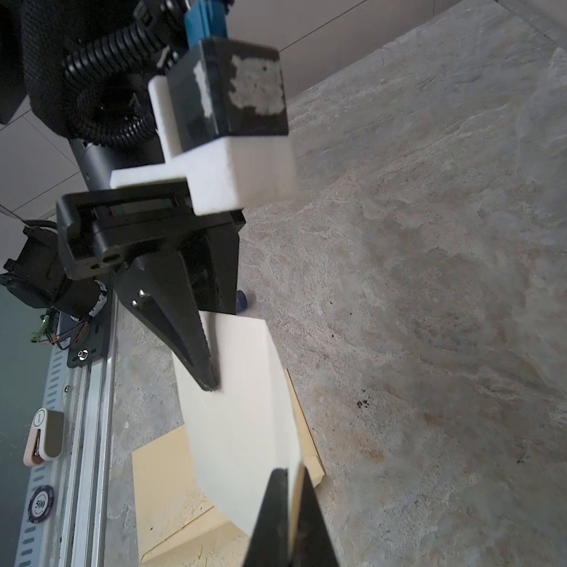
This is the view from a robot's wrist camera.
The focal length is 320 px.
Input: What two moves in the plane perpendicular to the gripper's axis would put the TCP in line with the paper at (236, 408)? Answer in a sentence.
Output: Move the gripper 0.023 metres left and 0.038 metres down.
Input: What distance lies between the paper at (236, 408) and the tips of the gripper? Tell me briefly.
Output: About 0.084 metres from the paper at (236, 408).
